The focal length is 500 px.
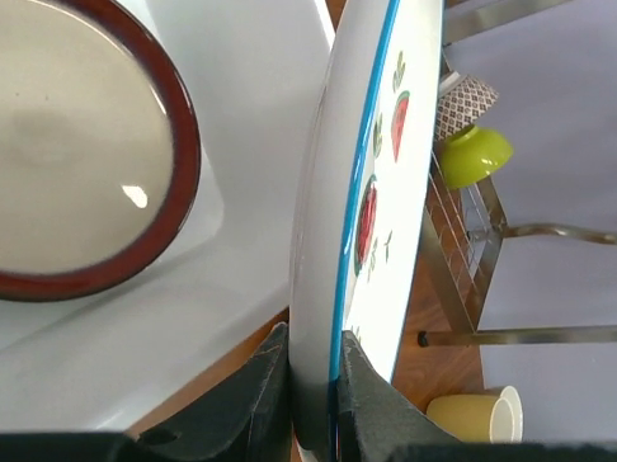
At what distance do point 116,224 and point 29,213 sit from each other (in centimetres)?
5.1

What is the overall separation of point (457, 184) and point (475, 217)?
14.7 centimetres

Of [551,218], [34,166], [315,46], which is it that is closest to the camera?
[34,166]

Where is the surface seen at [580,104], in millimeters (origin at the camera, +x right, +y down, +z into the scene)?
(432, -201, 761)

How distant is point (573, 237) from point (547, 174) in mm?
116

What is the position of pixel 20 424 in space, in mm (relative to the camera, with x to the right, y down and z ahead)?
(-119, 81, 209)

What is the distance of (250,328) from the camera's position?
25.3 centimetres

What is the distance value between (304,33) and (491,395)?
548mm

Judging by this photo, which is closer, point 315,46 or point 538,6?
point 315,46

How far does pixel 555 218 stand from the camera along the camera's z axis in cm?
79.4

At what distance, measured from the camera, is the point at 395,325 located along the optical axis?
0.819 feet

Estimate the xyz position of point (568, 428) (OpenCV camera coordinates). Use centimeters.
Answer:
(44.4, 33.8, 79.8)

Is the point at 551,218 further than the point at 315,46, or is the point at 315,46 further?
the point at 551,218

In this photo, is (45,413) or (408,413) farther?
(45,413)

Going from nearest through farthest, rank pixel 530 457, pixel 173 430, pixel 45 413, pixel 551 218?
pixel 530 457 → pixel 173 430 → pixel 45 413 → pixel 551 218

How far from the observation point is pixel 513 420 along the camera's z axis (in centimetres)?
71.5

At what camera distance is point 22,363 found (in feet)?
0.897

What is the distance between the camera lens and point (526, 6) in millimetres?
416

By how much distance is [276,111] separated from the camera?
0.367 metres

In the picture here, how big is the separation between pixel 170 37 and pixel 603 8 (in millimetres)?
679

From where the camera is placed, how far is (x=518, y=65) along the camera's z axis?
2.689ft

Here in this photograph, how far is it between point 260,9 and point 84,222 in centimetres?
18.6

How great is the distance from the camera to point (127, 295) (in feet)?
1.109
